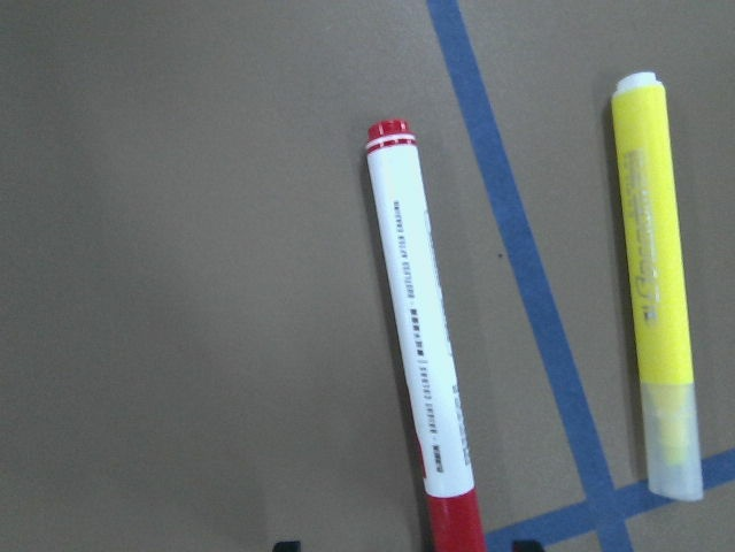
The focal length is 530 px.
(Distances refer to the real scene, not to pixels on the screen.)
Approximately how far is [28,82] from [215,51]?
5.7 cm

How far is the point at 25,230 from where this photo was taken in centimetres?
16.0

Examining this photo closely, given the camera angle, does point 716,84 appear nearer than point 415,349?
No

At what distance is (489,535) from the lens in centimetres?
16.4

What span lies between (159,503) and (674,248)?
6.68 inches

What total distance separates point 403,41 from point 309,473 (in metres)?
0.14

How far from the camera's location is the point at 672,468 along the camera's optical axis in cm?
15.5

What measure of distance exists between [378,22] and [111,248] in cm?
10.7

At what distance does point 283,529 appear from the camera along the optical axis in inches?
6.35

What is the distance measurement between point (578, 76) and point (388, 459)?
13.3cm

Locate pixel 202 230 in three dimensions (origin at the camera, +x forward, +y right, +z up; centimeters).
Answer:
(16.2, -5.0, 1.4)

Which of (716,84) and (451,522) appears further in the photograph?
(716,84)

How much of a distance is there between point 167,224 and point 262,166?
0.03m

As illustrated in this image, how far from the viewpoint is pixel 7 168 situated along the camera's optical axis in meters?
0.16

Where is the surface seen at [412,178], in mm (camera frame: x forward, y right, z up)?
(152, 13, 28)

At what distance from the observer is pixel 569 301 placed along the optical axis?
167 mm

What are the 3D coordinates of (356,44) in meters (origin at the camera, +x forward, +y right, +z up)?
(0.165, -0.003, 0.072)

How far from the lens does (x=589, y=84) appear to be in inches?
6.63

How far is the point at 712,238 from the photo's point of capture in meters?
0.17

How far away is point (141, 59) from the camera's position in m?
0.16
